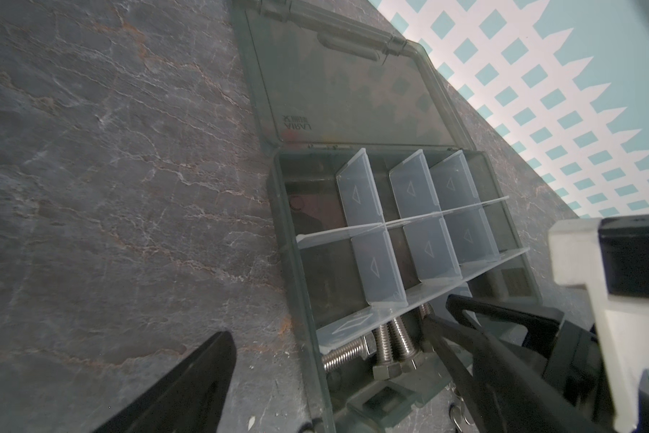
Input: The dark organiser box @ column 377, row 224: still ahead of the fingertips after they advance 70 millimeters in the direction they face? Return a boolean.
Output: True
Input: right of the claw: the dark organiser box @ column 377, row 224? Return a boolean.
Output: True
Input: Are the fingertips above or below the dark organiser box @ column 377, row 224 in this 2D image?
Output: Below
